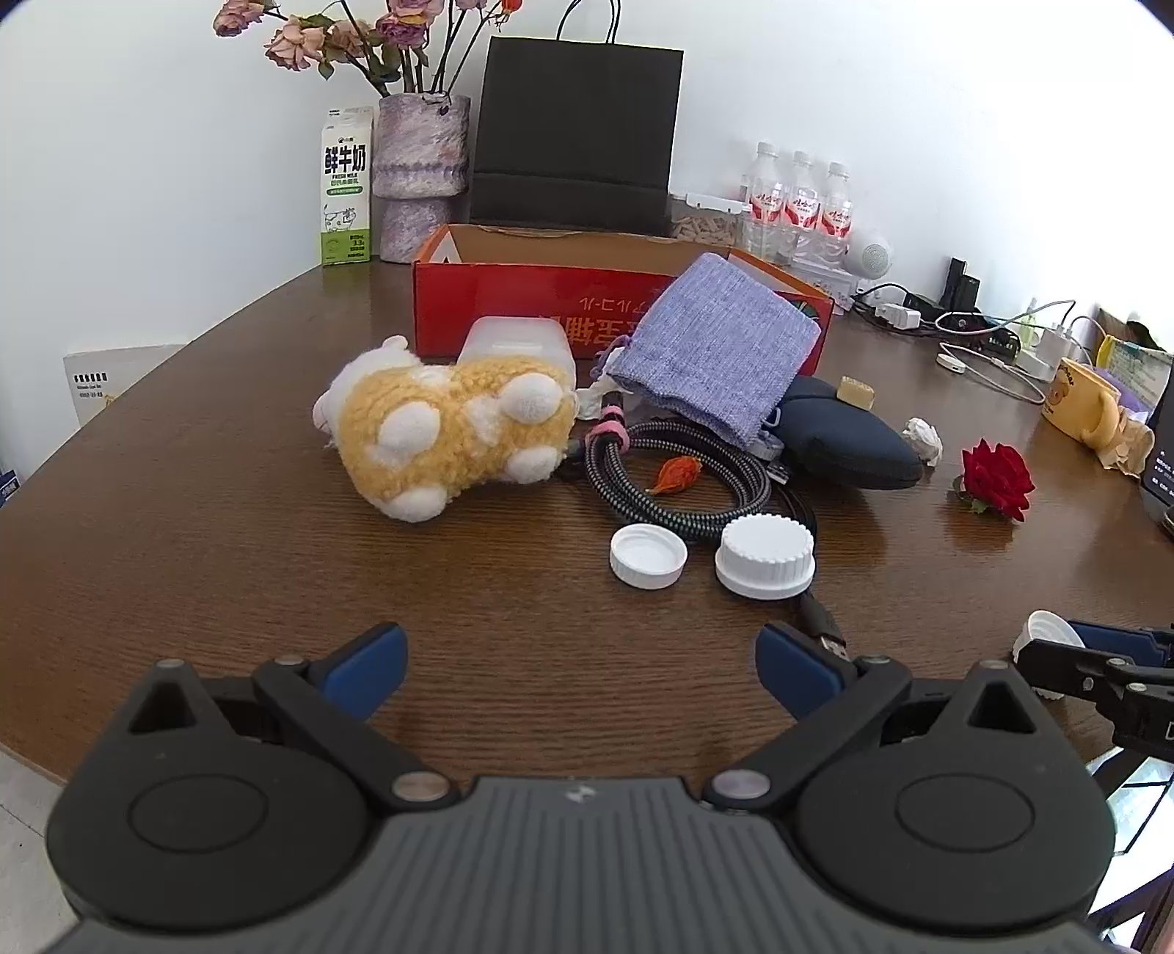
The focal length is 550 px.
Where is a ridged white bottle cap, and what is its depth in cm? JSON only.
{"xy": [764, 558], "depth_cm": 20.0}
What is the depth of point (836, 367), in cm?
48.9
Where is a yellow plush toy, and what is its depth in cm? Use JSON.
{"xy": [417, 432], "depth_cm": 20.1}
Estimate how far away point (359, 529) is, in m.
0.224
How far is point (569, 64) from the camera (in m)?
0.552
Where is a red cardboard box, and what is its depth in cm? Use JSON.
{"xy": [596, 282], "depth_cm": 36.9}
